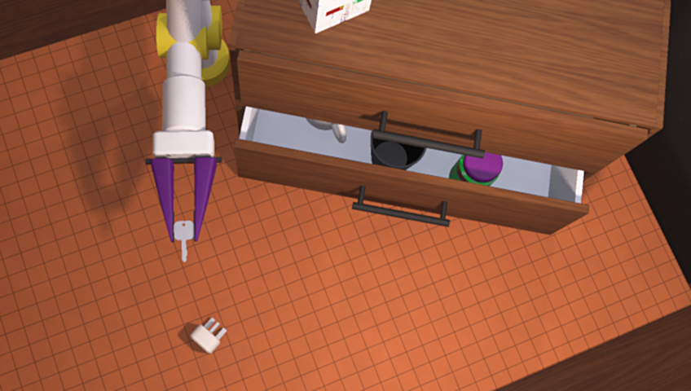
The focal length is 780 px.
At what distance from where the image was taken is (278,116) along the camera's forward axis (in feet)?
3.895

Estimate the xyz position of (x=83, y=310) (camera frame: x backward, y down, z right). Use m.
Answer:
(-1.100, 0.163, -0.370)

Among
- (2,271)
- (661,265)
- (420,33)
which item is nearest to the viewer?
(420,33)

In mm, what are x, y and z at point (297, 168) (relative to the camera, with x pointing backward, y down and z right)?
(-1064, -37, -66)

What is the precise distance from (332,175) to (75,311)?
41.3cm

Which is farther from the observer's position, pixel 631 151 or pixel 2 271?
pixel 631 151

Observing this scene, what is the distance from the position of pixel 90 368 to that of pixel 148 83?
16.94 inches

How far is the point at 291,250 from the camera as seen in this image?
3.770 ft

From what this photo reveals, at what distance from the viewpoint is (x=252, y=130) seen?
1.134 meters

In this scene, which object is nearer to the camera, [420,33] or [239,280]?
[420,33]

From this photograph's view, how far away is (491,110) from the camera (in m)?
0.895

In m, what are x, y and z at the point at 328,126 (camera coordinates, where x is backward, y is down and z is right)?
(-1.173, -0.104, -0.025)

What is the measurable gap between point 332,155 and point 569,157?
0.357m

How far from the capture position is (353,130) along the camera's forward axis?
119.3 cm

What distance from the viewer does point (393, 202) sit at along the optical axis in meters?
1.151

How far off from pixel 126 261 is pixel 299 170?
0.944 ft

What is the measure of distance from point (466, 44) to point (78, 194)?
609 millimetres

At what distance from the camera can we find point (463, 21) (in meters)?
0.902

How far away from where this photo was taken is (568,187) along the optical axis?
1.110m

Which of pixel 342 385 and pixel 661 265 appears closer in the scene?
pixel 342 385

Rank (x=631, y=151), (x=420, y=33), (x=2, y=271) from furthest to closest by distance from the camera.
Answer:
(x=631, y=151)
(x=2, y=271)
(x=420, y=33)

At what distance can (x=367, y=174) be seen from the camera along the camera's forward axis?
103.8 cm

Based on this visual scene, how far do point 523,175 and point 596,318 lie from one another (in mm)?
240
